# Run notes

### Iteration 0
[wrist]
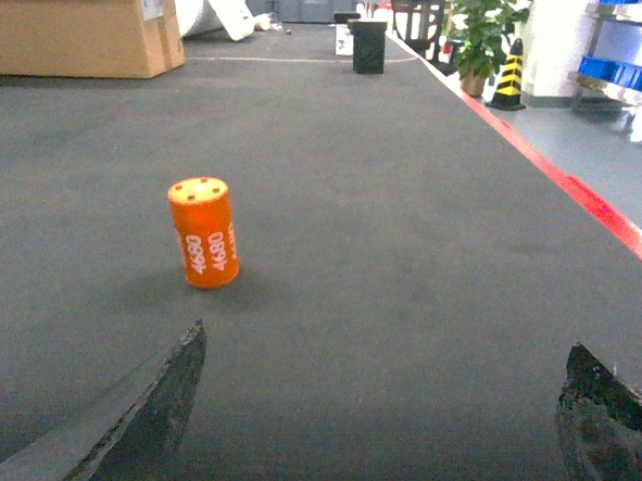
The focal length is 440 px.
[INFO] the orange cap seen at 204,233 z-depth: 335 millimetres

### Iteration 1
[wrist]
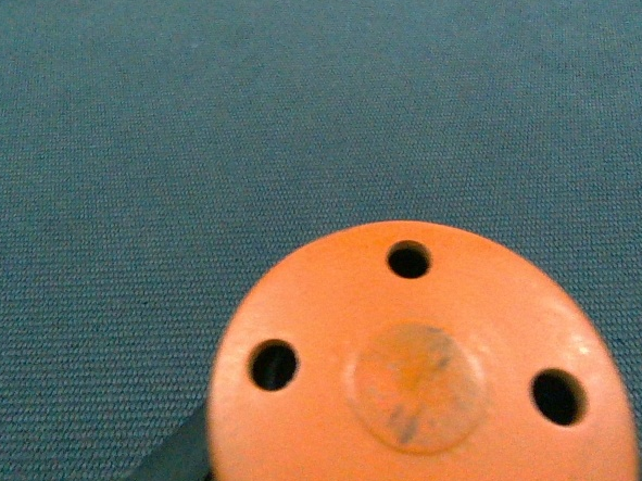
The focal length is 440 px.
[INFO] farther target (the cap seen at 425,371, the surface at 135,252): the surface at 135,252
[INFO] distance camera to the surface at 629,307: 140 millimetres
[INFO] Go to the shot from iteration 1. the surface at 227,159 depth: 191 millimetres

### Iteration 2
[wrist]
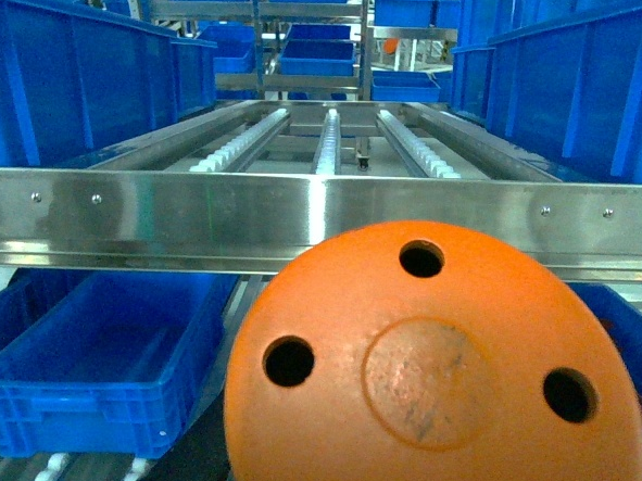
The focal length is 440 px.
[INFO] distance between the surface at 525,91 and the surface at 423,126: 381 millimetres
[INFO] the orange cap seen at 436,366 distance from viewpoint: 65 millimetres
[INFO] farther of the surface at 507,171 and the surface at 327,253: the surface at 507,171
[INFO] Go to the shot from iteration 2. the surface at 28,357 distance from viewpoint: 837 millimetres
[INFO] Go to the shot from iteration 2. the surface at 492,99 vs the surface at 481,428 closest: the surface at 481,428
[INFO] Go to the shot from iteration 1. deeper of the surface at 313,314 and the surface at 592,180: the surface at 592,180
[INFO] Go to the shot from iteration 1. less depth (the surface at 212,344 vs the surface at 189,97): the surface at 212,344
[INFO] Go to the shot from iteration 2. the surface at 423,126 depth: 1012 millimetres
